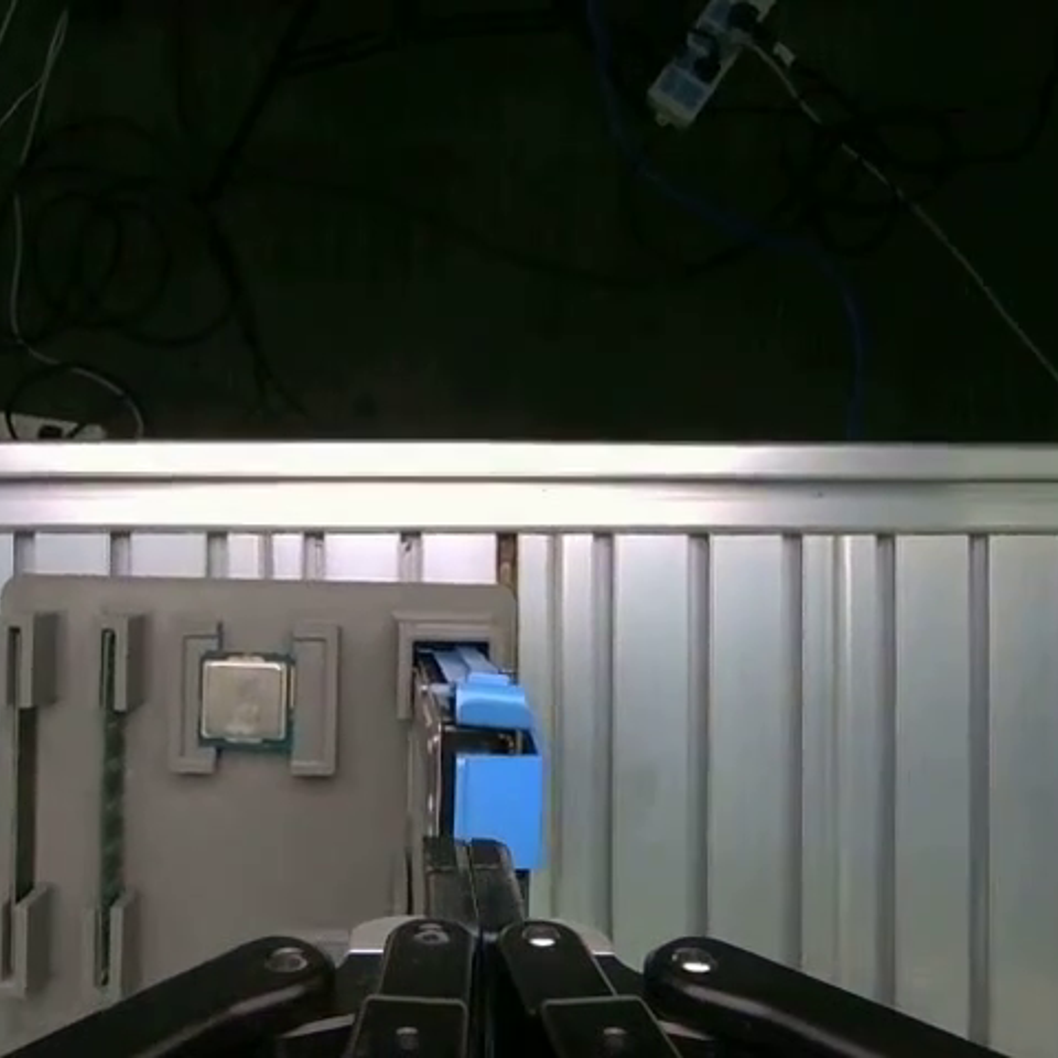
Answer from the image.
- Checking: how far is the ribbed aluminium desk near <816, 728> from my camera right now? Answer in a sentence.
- The ribbed aluminium desk near <816, 728> sits 36.3 cm from the camera.
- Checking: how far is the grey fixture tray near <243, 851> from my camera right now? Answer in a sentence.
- The grey fixture tray near <243, 851> sits 35.0 cm from the camera.
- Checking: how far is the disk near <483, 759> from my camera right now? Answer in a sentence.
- The disk near <483, 759> sits 20.1 cm from the camera.
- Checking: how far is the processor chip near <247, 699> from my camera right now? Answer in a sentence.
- The processor chip near <247, 699> sits 33.8 cm from the camera.
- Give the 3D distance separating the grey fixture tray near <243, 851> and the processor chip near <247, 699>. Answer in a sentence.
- Taking depth into account, the grey fixture tray near <243, 851> and the processor chip near <247, 699> are 6.5 cm apart.
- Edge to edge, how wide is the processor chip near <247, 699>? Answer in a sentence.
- The estimated width of the processor chip near <247, 699> is 3.3 cm.
